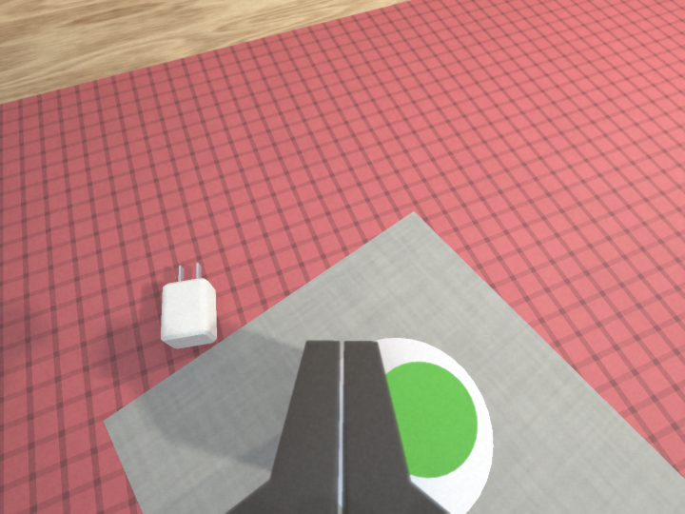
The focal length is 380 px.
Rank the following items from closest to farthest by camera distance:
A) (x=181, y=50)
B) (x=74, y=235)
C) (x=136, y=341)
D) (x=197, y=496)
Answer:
1. (x=197, y=496)
2. (x=136, y=341)
3. (x=74, y=235)
4. (x=181, y=50)

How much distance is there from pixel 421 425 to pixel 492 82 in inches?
15.37

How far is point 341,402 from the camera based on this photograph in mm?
138

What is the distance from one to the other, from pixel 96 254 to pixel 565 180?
1.308 ft

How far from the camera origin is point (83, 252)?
305 mm

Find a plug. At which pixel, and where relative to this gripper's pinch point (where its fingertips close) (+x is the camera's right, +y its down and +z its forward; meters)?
(188, 311), offset (-0.102, 0.008, 0.165)

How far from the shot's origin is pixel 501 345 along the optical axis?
269 millimetres

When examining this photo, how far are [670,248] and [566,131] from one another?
13.5 centimetres

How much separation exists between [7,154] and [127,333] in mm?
229

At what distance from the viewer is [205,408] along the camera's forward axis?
25.0 centimetres

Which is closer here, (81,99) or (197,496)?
(197,496)

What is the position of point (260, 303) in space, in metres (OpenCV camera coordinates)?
(-0.061, 0.034, 0.284)

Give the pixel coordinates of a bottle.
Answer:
(435, 423)

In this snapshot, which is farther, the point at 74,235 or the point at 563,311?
the point at 74,235

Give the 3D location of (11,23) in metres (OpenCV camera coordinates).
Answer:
(-0.351, -0.248, 0.406)

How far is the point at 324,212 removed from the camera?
1.053 ft

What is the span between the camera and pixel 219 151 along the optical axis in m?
0.35

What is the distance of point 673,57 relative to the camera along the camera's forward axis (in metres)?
0.41

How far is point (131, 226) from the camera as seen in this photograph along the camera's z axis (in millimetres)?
316
